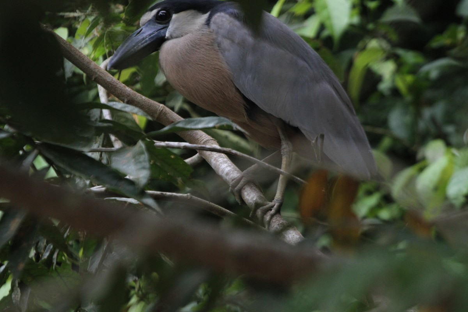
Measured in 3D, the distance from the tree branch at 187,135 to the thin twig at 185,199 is 0.221 meters.
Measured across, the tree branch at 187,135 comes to 0.022 meters.
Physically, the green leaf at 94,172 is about 0.120 meters in length.
